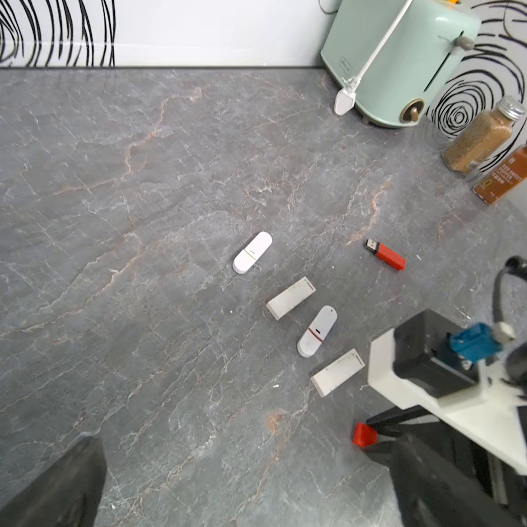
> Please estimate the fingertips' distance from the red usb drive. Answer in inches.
Around 13.4 in.
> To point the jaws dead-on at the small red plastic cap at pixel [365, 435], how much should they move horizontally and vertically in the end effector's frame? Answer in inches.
3.9 in right, then 5.5 in down.
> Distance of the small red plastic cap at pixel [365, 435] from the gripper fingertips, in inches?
Around 8.0 in.
